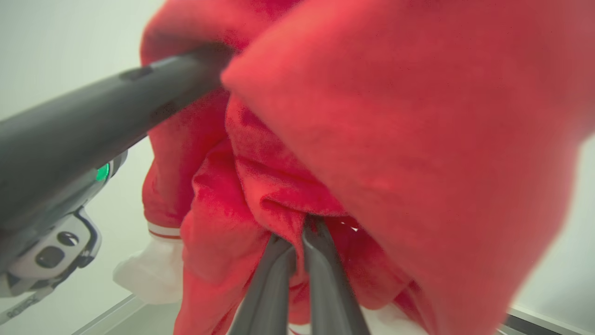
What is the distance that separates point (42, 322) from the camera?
51.3 centimetres

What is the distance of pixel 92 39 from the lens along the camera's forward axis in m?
0.505

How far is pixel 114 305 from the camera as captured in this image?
650 mm

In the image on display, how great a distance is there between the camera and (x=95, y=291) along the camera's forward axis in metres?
0.596

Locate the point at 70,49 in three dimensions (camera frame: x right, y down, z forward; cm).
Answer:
(-49.9, -30.2, 48.2)

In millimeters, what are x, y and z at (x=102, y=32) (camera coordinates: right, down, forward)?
(-452, -358, 515)

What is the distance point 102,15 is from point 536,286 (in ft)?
3.723

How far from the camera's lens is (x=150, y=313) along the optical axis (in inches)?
28.06

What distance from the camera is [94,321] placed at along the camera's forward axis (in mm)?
613

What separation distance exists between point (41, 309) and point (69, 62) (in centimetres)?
57.7

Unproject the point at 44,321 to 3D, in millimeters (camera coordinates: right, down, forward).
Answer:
(-607, 329, 517)

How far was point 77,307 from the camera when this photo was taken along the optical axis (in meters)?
0.572

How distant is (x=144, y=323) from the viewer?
27.01 inches

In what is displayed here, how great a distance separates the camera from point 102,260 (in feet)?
1.935
